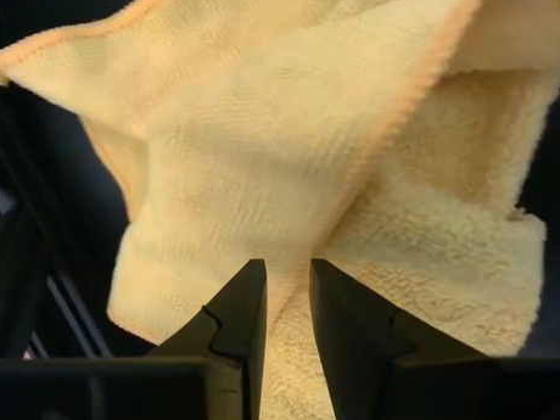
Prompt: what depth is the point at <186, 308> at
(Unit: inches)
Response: About 5.2 inches

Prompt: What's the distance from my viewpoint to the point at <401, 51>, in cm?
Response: About 8.3 centimetres

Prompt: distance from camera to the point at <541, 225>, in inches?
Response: About 3.9 inches

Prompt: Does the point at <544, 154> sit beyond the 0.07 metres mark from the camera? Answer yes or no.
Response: Yes

